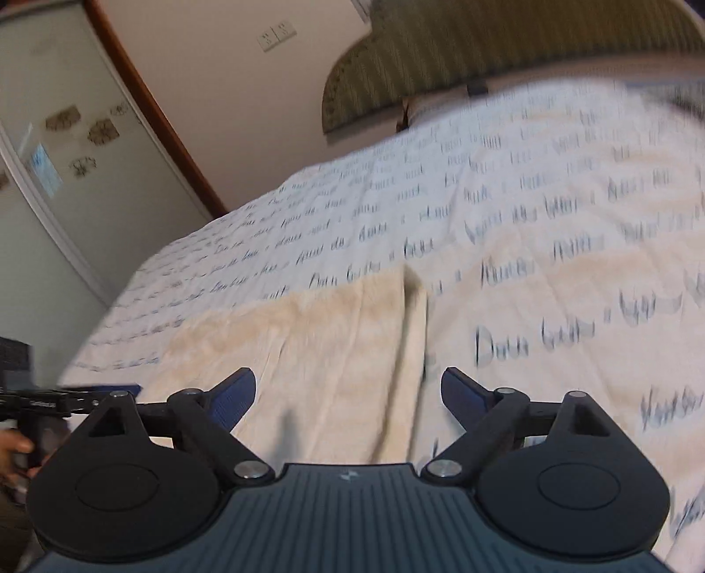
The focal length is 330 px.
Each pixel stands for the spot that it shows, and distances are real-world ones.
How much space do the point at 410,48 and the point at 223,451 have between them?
1.421 m

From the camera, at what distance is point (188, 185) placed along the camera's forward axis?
62.28 inches

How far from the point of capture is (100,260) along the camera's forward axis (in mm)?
1052

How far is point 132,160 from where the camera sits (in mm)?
1254

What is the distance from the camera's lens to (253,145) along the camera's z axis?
4.820ft

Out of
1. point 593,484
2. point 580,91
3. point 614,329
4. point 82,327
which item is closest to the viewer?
point 593,484

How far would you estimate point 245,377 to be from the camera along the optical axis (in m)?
0.126

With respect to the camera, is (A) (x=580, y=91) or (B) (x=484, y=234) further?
(A) (x=580, y=91)

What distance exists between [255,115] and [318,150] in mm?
359

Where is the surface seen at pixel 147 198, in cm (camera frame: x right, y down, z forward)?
(-96.8, -47.2, 132.7)

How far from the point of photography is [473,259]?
9.54 inches

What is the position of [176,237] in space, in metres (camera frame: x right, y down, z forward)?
(-0.860, -0.290, 1.466)

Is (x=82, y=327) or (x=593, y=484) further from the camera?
(x=82, y=327)

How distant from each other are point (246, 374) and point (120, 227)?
1450 millimetres

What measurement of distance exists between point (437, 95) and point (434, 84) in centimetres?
13.6

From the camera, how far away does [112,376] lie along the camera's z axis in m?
0.432

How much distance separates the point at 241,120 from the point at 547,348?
1638 millimetres

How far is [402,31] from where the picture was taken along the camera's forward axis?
3.202 feet

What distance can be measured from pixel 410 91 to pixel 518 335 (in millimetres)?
1305

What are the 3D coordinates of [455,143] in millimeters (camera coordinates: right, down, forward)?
(164, -235, 450)

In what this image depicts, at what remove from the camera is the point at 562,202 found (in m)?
0.241

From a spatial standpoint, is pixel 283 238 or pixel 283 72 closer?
pixel 283 238

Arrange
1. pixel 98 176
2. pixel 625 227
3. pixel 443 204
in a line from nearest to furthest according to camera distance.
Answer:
pixel 625 227 → pixel 443 204 → pixel 98 176
